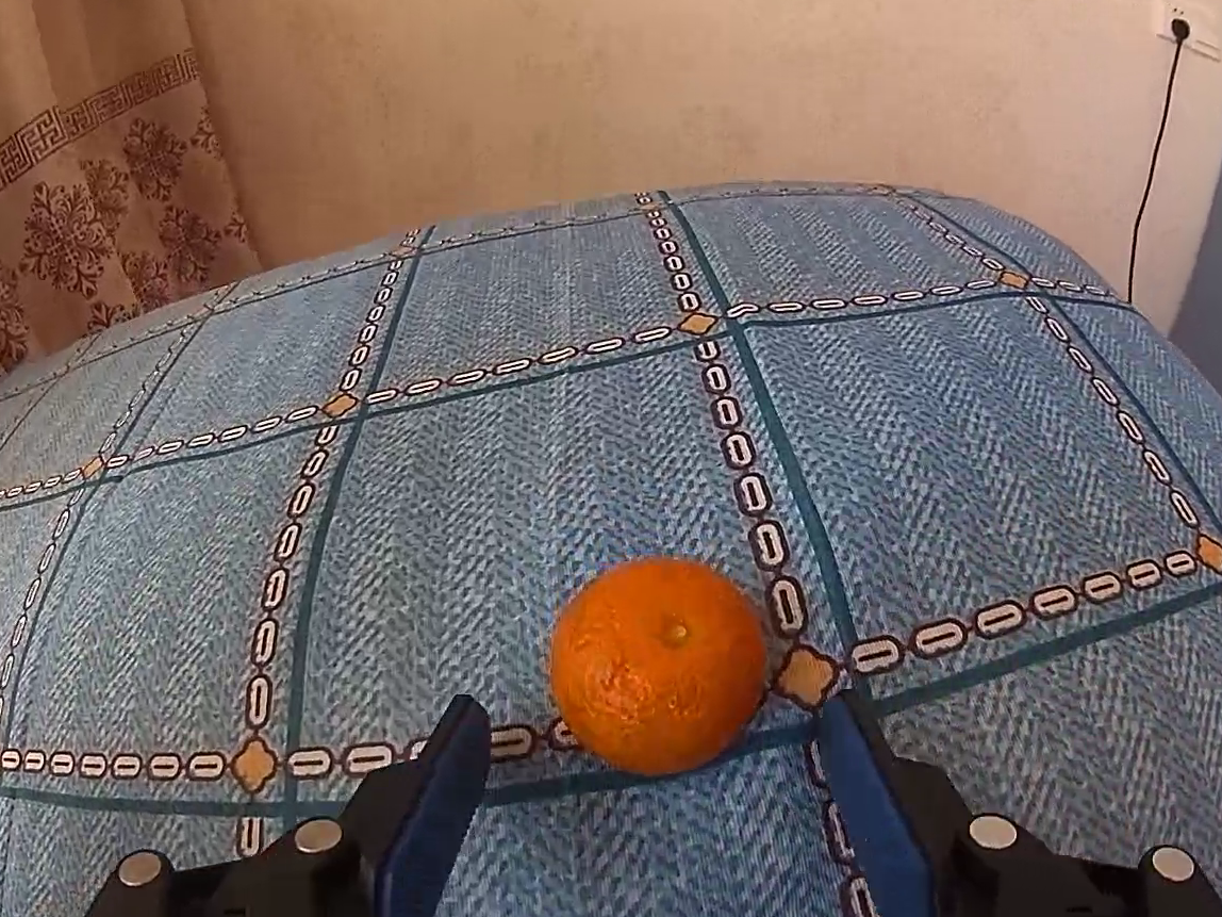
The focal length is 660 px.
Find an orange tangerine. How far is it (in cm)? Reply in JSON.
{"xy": [659, 665], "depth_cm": 10.4}
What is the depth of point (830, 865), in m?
0.103
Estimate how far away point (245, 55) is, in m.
0.594
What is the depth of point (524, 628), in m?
0.143
